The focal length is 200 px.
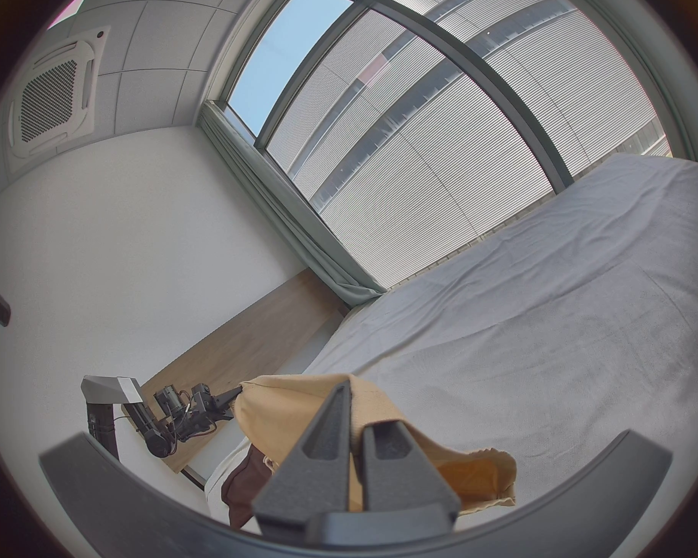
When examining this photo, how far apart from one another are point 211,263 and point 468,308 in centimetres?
137.1

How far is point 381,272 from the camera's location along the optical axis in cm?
137.3

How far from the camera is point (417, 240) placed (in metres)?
1.173

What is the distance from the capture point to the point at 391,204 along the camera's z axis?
45.50 inches

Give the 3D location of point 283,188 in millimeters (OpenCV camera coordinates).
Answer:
(-472, -646, 1315)

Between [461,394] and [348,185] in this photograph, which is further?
[348,185]

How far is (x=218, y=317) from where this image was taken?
0.996m

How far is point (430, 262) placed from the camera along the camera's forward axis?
3.891 feet

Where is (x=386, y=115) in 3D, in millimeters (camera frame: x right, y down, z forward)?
(217, -969, 954)

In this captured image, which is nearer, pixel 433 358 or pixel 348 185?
pixel 433 358

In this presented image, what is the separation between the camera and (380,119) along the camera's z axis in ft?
3.218

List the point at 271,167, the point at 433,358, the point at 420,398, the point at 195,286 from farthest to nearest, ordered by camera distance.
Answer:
the point at 271,167
the point at 195,286
the point at 433,358
the point at 420,398

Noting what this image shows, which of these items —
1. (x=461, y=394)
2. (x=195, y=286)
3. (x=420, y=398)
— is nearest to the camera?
(x=461, y=394)

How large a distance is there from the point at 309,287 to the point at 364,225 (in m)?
0.594

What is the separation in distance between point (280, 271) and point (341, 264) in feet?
1.472

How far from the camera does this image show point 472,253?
2.776ft

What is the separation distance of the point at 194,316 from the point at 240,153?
1297mm

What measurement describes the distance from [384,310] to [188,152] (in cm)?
214.1

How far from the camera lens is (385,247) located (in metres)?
1.284

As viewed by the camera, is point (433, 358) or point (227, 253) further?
point (227, 253)

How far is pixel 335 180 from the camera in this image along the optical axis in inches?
50.29

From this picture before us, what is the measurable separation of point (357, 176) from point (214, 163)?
4.480 ft

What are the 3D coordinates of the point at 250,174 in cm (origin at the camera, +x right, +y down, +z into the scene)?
(-78.2, -82.6, 136.6)
